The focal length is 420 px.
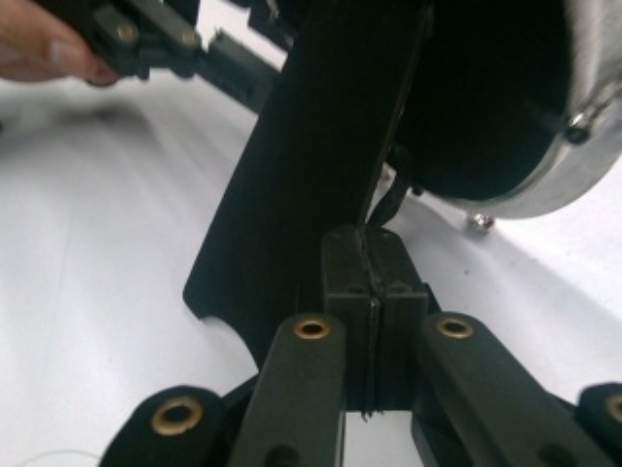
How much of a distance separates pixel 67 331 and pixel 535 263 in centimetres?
19.7

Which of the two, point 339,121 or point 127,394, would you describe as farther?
point 127,394

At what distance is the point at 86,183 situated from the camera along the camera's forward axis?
230 millimetres

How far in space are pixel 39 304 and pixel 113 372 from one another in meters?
0.051

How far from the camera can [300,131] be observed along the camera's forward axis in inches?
4.44

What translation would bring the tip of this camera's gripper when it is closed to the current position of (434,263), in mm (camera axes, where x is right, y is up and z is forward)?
(42, -7, 71)

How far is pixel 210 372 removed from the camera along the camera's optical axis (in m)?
0.156

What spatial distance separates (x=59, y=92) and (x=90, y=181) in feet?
0.361

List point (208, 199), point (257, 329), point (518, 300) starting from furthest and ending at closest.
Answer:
point (208, 199)
point (518, 300)
point (257, 329)

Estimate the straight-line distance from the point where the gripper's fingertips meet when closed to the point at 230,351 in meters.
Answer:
0.075

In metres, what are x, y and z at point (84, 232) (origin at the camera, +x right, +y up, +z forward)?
(-0.109, 0.000, 0.206)

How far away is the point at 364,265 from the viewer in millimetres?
81

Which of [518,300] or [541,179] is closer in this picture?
[541,179]

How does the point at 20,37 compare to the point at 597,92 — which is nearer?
the point at 597,92

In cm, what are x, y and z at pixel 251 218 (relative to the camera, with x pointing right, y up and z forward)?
(-1.8, 0.4, 12.9)

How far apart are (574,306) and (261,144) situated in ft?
0.456

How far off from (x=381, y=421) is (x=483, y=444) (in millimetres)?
100

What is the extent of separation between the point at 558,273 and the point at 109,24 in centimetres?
21.1

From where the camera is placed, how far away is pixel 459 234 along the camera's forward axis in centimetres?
19.4

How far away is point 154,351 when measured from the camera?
16.2cm

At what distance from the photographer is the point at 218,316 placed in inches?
6.41

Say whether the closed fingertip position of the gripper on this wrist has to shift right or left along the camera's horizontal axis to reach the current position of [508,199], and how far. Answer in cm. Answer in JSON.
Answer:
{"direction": "right", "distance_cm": 5.2}

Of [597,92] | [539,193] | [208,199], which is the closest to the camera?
[597,92]

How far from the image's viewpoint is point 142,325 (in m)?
0.170

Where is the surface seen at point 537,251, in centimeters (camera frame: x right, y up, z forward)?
(10.1, -0.8, 18.5)

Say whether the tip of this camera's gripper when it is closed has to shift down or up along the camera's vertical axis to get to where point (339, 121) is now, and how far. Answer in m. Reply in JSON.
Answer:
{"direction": "up", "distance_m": 0.034}

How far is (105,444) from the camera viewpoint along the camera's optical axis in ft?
0.461
